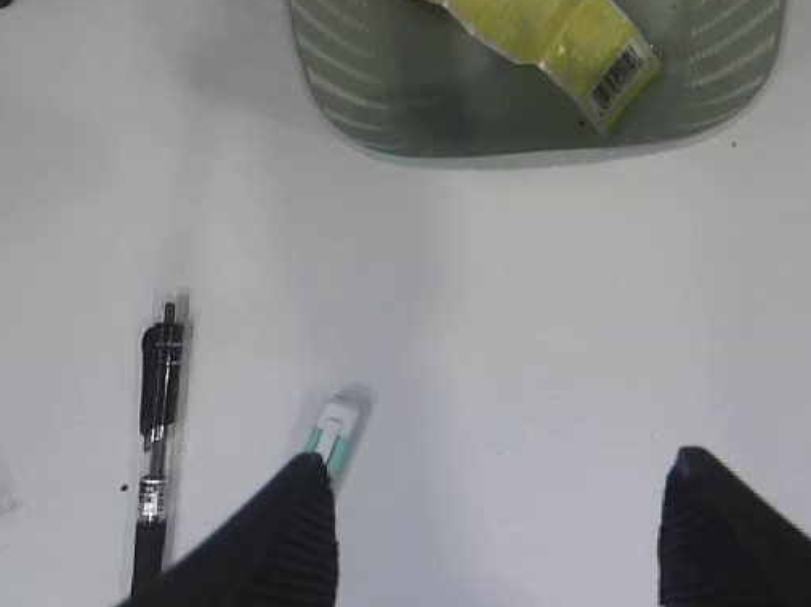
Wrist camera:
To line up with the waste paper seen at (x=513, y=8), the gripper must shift right.
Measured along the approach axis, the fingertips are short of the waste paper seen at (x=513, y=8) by 239 millimeters.
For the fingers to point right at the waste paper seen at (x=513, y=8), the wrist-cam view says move up.
